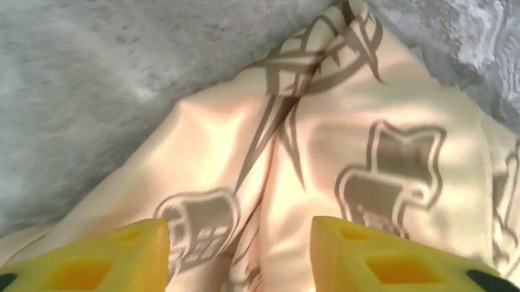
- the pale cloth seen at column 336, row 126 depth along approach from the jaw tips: 2.2 centimetres
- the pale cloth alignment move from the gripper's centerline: 2.9 centimetres to the right; 2.0 centimetres up
